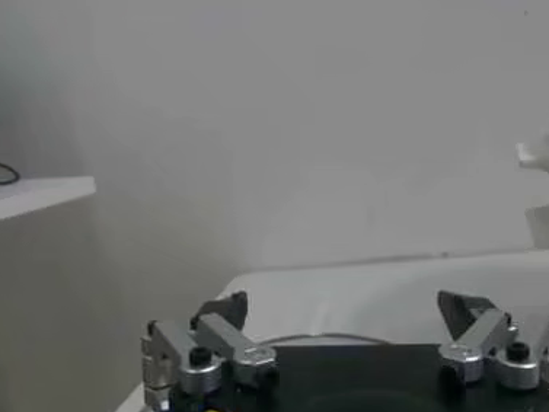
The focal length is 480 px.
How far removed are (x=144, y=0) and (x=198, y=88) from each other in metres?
0.157

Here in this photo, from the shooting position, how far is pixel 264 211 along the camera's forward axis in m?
0.768

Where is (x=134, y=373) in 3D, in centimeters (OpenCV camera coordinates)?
(-25.8, 31.2, 93.0)

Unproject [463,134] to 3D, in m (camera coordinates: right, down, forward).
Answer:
(0.264, -0.099, 0.642)

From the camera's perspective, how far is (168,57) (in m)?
0.757

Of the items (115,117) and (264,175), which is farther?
(115,117)

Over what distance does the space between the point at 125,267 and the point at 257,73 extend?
1.374 feet

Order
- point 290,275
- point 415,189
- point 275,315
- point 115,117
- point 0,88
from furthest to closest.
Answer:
point 0,88 → point 115,117 → point 290,275 → point 415,189 → point 275,315

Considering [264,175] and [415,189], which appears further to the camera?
[264,175]

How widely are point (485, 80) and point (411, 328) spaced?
1.131ft

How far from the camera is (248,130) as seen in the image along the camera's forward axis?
2.438 feet

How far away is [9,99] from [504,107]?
0.818 metres

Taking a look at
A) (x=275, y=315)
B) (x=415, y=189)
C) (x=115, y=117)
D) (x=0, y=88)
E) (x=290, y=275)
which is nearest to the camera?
(x=275, y=315)

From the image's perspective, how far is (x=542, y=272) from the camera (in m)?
0.580

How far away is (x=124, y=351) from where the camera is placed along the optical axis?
926mm

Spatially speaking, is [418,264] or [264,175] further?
[264,175]

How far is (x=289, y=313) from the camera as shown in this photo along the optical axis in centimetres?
60.5

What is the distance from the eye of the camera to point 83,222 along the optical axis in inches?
34.84

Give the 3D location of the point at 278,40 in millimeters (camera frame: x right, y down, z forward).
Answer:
(7, -243, 693)

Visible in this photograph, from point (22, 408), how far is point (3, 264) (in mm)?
317

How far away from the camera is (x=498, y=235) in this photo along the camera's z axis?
2.162ft

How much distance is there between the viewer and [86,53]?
803 mm

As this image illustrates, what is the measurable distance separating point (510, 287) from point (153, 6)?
25.64 inches
